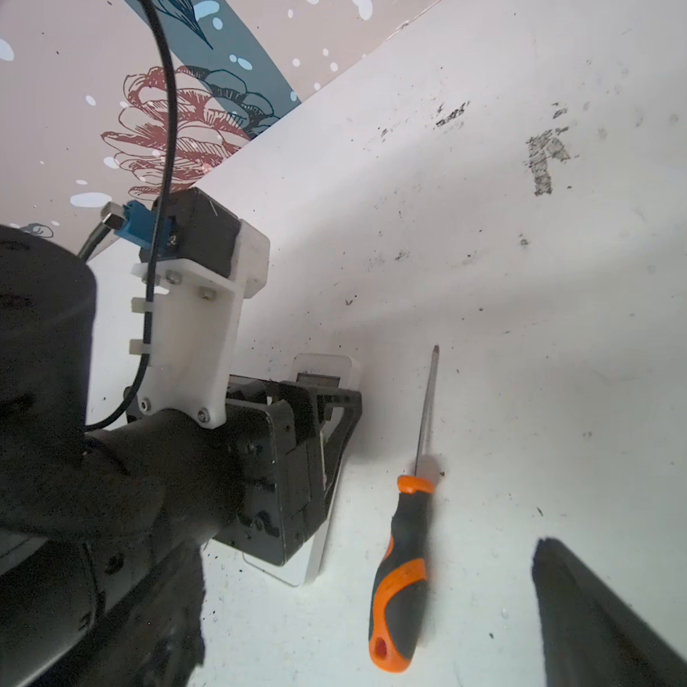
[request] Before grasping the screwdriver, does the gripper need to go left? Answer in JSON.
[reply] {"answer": false}
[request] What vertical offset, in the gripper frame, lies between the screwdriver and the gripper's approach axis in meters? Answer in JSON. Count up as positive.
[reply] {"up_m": -0.097}
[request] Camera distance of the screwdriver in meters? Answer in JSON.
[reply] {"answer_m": 0.179}
